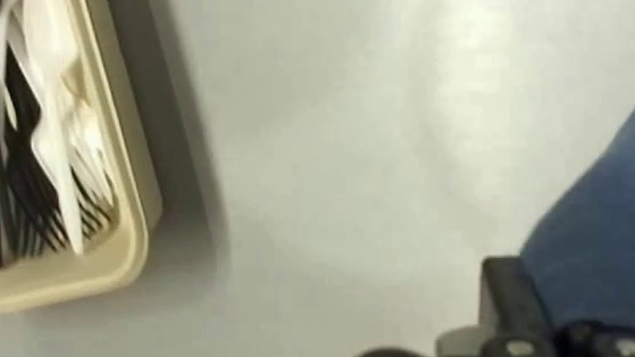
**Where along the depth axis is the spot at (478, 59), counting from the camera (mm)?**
341 millimetres.

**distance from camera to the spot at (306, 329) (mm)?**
402 millimetres.

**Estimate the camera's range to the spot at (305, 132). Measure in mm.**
386 millimetres.

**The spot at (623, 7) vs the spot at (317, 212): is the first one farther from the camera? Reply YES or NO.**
NO.

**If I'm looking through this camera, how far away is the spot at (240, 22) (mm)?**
396 millimetres.

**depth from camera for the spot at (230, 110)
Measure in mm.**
406 millimetres.

